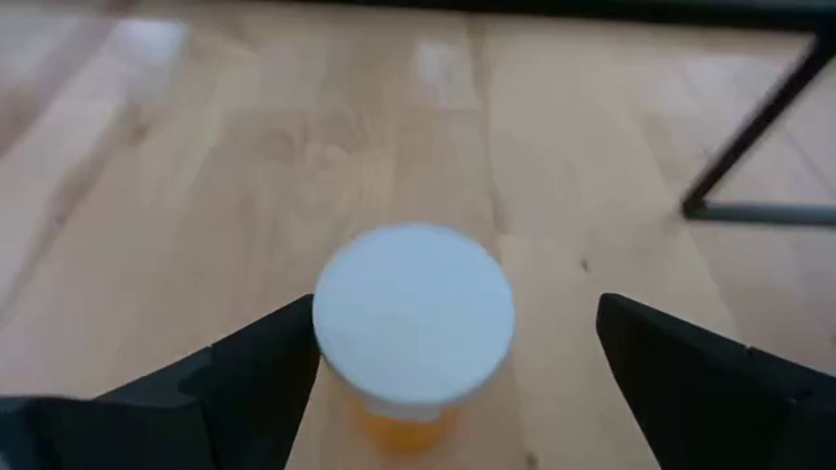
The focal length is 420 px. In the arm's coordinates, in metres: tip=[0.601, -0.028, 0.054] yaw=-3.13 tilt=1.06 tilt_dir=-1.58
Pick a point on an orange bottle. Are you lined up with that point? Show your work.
Orange bottle: at (416, 325)
Going straight down, the gripper lands at: (461, 310)
Offset right in the image ~ -0.012 m
Offset up in the image ~ -0.013 m
Image right, in the arm's axes = (cos(yaw), sin(yaw)) = (cos(-3.13), sin(-3.13)) = (-1.000, -0.012)
Image up, in the arm's axes = (-sin(yaw), cos(yaw)) = (0.012, -1.000)
Move = offset right * image right + offset up * image up = -0.012 * (-1.000, -0.012) + (-0.013) * (0.012, -1.000) = (0.012, 0.013) m
Goal = tip + move = (0.601, -0.028) + (0.012, 0.013) = (0.613, -0.015) m
Distance to move = sqrt(0.012**2 + 0.013**2) = 0.018 m
Lined up (within 0.02 m)? 0.018 < 0.02, so yes
